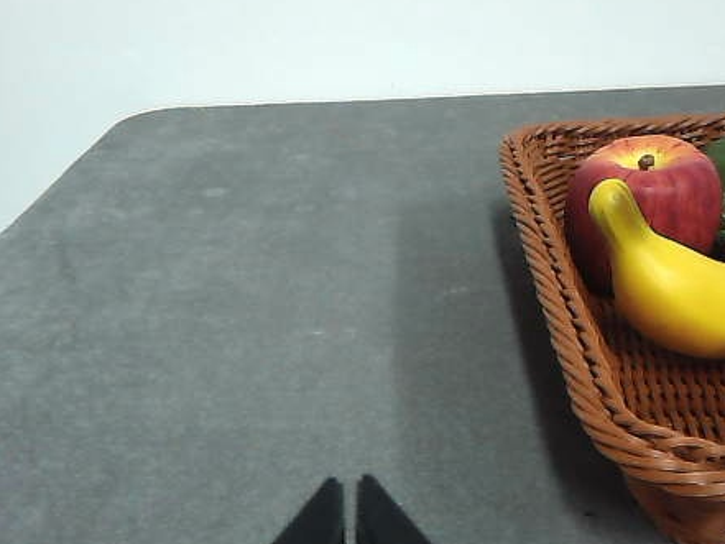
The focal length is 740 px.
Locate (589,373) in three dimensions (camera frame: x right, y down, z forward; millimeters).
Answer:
(72, 32, 237)

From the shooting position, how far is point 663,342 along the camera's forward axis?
30.1cm

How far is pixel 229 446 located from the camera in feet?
0.986

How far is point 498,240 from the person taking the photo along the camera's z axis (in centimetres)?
45.2

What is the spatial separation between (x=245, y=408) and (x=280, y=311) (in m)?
0.081

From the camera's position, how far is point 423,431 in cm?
30.4

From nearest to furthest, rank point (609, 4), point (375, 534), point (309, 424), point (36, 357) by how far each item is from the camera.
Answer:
1. point (375, 534)
2. point (309, 424)
3. point (36, 357)
4. point (609, 4)

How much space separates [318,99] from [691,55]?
34.4 cm

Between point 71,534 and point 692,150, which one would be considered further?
point 692,150

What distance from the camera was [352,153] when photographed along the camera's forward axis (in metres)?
0.601

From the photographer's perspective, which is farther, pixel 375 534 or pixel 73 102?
pixel 73 102

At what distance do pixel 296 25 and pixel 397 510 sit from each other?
2.139 ft

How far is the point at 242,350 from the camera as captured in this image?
0.361m

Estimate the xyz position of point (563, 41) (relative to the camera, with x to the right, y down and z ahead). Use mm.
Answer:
(182, -208, 699)

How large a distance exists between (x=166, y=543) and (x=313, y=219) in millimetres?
270

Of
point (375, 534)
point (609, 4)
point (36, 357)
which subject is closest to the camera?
point (375, 534)

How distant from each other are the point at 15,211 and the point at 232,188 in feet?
1.183

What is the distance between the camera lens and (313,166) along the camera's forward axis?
58.2cm

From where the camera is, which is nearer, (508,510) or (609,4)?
(508,510)

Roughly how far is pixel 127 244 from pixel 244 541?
26.5 cm

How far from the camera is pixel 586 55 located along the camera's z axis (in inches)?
27.71

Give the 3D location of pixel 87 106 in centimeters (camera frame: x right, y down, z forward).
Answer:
(-26.7, -16.1, 73.6)

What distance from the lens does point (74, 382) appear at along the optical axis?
344 millimetres
